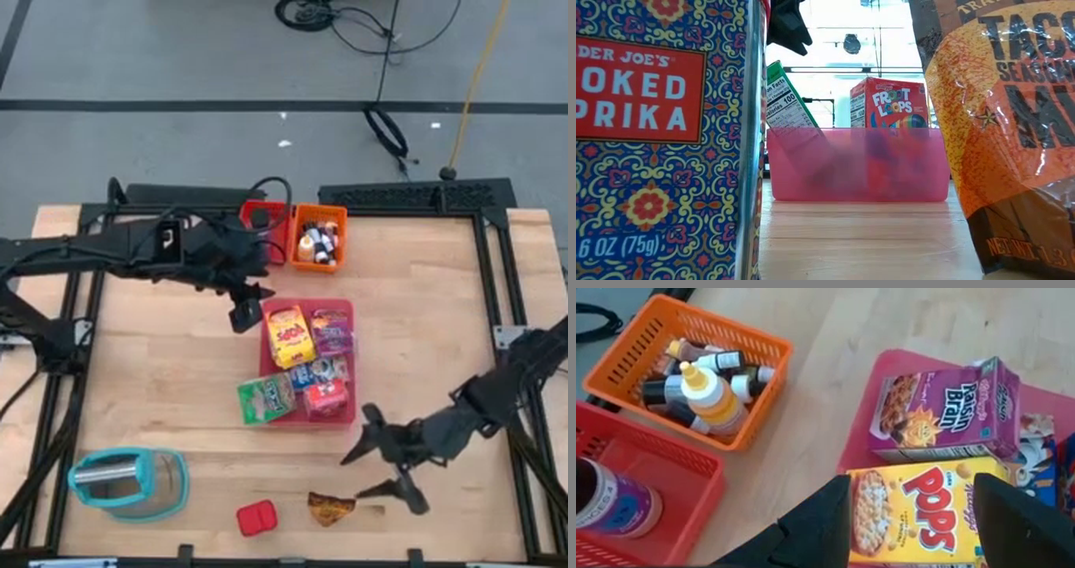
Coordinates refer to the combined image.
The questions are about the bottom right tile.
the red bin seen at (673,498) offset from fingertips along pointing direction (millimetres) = 198
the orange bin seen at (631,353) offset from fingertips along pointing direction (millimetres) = 256
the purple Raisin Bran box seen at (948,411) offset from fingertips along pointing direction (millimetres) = 186
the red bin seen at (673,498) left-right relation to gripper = left
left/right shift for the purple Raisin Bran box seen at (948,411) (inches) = right by 1.8
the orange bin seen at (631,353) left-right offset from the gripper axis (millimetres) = left by 240
